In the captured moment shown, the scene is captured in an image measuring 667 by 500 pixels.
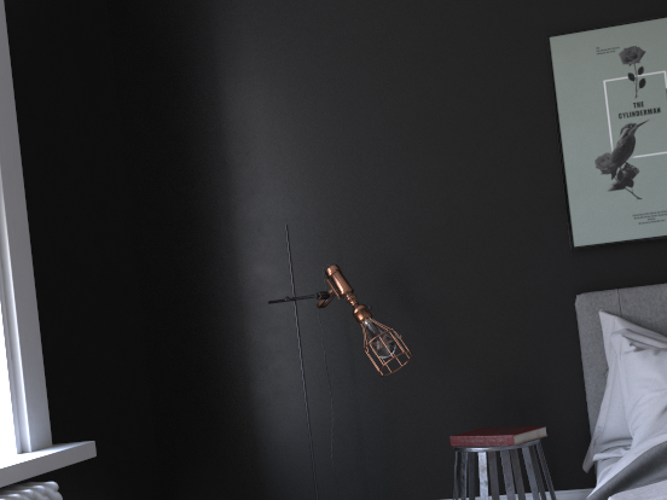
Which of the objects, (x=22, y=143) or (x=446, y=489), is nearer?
(x=22, y=143)

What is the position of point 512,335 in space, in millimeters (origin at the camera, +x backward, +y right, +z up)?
(-5407, 908, -432)

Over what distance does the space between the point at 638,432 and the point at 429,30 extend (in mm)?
2324

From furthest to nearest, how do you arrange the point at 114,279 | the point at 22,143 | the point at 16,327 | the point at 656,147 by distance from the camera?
the point at 114,279 → the point at 656,147 → the point at 22,143 → the point at 16,327

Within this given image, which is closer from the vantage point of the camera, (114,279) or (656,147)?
(656,147)

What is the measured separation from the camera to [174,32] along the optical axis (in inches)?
232

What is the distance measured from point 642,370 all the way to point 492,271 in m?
1.02

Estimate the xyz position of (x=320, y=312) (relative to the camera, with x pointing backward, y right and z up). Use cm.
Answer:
(-564, -7, -33)

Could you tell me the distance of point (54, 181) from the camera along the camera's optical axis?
16.7 feet

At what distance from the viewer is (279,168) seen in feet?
18.8

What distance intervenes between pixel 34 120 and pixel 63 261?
0.67 m

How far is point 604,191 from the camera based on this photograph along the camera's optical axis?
5.29m

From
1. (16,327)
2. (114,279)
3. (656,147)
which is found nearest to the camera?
(16,327)

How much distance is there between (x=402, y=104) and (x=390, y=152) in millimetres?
255

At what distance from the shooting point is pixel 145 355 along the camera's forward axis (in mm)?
5847

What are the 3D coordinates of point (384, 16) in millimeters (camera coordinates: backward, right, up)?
(-5631, 266, 1210)

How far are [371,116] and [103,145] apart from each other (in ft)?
4.66

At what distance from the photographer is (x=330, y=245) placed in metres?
5.64

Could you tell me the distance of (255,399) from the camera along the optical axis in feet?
18.7

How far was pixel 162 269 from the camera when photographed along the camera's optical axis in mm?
5851

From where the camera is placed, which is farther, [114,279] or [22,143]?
[114,279]

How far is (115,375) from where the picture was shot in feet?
17.9

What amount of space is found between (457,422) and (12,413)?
2.28m
